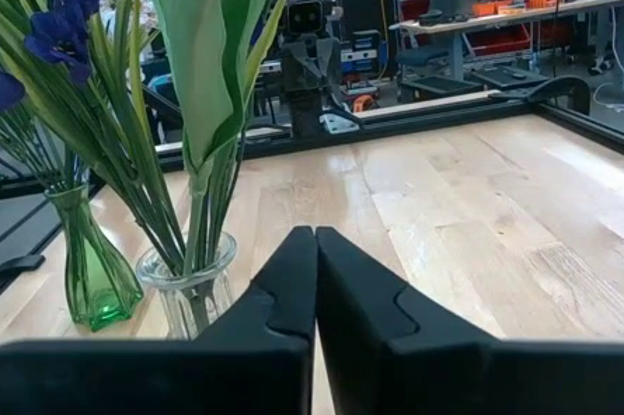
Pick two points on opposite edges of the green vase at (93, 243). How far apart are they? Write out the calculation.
Real size ≈ 12.5 cm
Edge pixels: (82, 185), (110, 323)
Size in pixels = √((110 - 82)² + (323 - 185)²) = 141 px
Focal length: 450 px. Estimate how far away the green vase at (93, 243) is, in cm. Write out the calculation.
Distance = focal length · real size / size in pixels = 450 · 12.5 / 141 = 39.9 cm
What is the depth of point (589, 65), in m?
3.250
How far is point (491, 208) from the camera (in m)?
0.477
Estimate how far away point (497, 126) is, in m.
0.715
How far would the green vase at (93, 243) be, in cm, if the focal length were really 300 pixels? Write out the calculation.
Distance = focal length · real size / size in pixels = 300 · 12.5 / 141 = 26.6 cm
